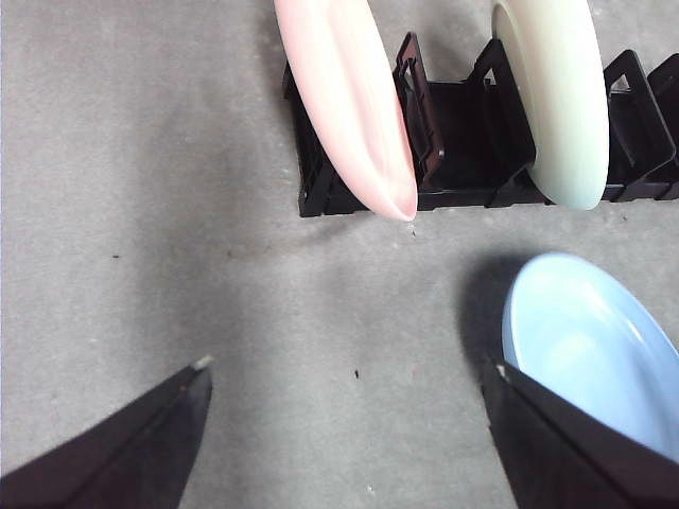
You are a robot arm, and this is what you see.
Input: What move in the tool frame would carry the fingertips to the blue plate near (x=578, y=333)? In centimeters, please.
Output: right: 18.6cm, down: 12.6cm and forward: 24.1cm
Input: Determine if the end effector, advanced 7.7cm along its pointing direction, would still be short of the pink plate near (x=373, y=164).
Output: yes
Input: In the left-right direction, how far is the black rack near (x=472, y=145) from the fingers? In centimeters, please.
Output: right: 10.6cm
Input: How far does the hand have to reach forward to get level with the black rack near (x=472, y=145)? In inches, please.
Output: roughly 12.4in
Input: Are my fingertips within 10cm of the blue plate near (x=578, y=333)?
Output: no
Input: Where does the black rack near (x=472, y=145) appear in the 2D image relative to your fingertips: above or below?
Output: above
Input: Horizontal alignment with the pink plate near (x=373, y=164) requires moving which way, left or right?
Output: right
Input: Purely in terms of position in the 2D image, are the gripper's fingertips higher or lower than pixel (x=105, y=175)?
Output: lower
